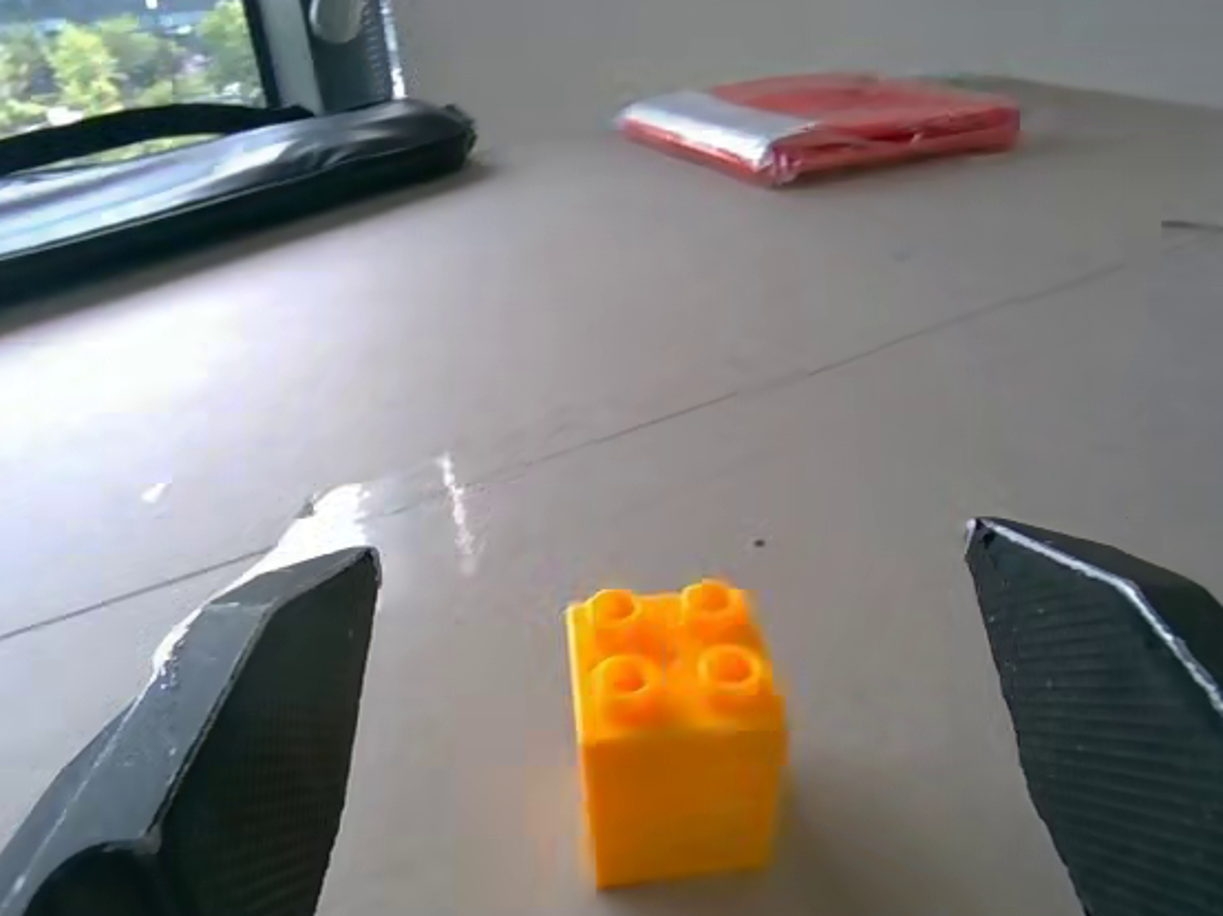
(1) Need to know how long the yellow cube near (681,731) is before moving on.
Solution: 4.5 centimeters.
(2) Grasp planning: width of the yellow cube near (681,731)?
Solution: 2.9 centimeters.
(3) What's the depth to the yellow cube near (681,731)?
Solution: 12.2 centimeters.
